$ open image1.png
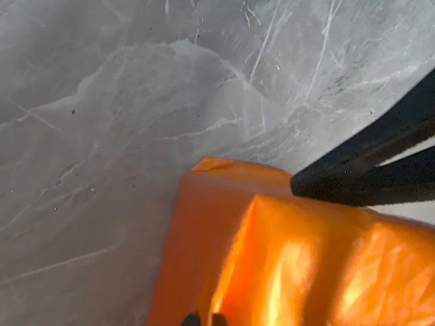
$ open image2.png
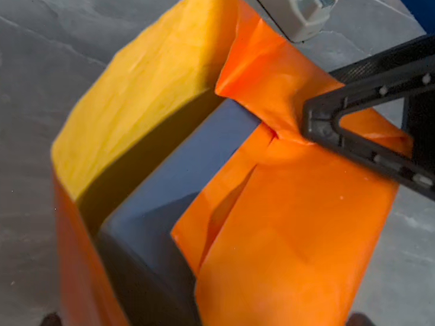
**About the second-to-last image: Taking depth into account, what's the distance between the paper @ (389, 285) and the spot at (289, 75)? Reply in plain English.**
roughly 158 mm

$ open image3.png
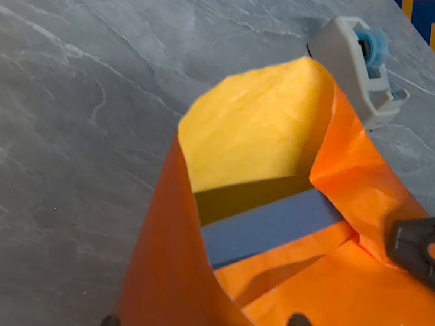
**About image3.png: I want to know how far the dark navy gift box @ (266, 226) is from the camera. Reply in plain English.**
The dark navy gift box @ (266, 226) sits about 161 mm away.

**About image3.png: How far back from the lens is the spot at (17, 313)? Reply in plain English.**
Roughly 221 mm from the viewpoint.

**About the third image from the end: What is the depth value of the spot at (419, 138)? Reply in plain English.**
114 mm or so.

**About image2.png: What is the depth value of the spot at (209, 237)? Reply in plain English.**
Approximately 132 mm.

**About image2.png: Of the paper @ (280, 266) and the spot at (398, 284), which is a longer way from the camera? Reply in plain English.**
The spot at (398, 284) is deeper.

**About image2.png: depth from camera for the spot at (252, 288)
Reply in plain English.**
Close to 125 mm.

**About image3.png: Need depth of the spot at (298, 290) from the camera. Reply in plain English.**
153 mm or so.

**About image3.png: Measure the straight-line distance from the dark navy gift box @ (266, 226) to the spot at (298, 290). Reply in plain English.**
Somewhere around 24 mm.

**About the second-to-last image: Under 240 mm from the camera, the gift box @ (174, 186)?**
Yes.

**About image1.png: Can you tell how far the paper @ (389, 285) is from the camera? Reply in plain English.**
111 mm from the camera.

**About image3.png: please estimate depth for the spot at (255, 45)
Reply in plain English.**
It's 424 mm away.

